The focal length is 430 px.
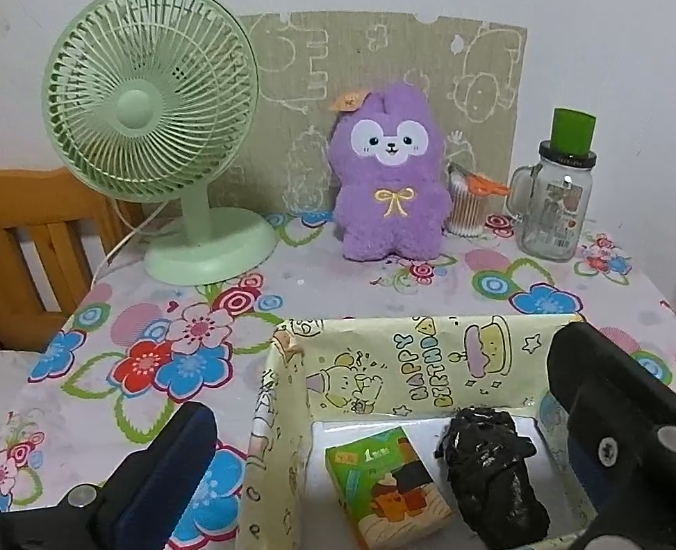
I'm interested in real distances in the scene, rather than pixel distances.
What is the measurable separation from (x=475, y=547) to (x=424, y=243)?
341mm

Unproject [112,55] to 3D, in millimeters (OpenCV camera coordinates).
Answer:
(-202, -188, 298)

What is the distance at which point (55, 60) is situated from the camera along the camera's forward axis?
0.292 metres

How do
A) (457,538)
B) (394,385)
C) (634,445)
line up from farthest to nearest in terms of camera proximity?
(394,385) → (457,538) → (634,445)

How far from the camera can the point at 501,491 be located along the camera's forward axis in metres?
0.206

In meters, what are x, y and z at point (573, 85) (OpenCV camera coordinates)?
(0.329, -0.276, 0.501)

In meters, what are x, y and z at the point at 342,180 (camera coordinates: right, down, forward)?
(0.005, -0.112, 0.499)

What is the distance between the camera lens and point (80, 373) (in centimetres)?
34.8

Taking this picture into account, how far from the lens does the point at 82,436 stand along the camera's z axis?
28.8 centimetres

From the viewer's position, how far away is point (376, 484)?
0.225m

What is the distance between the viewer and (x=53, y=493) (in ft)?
0.786

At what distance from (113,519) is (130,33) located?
1.198 feet

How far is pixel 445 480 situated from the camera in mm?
246

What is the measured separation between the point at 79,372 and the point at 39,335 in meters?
0.508

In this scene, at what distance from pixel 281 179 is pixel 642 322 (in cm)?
50.4

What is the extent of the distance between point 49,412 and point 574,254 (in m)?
0.607

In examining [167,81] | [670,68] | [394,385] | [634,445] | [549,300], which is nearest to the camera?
[634,445]

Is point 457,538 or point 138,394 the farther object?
point 138,394

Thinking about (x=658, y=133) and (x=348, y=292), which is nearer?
(x=348, y=292)

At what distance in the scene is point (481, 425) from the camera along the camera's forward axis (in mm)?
248

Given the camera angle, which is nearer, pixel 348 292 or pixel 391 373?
pixel 391 373

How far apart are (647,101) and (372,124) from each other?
0.443 m

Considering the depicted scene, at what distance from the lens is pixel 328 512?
23.6 cm
